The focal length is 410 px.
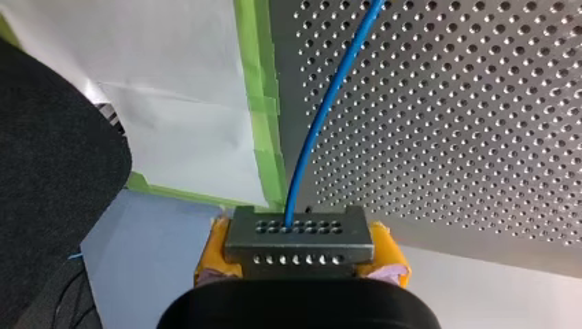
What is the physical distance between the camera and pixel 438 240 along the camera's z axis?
590 millimetres

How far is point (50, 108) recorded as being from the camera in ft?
2.021

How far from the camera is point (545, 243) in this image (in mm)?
528

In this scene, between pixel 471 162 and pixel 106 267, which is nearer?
pixel 471 162

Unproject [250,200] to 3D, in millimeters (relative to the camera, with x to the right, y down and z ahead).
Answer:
(-70, 41, 682)

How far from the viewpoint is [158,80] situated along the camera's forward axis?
57.9 cm

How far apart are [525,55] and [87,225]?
0.643 meters

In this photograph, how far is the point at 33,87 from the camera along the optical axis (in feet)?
1.993

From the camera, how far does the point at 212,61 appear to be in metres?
0.510

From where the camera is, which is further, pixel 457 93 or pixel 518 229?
pixel 518 229

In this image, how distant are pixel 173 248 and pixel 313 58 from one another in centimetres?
57.7

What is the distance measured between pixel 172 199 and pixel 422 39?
552 mm

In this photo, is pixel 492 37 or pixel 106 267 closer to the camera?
pixel 492 37

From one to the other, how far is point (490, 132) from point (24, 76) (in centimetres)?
63.4

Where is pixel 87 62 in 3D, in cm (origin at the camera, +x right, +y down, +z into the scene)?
(-30.4, -16.8, 61.4)

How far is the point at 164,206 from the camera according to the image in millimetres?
810

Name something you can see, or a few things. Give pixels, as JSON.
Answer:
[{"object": "thin blue cable", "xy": [312, 133]}]

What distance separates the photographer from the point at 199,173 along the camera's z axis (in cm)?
68.0
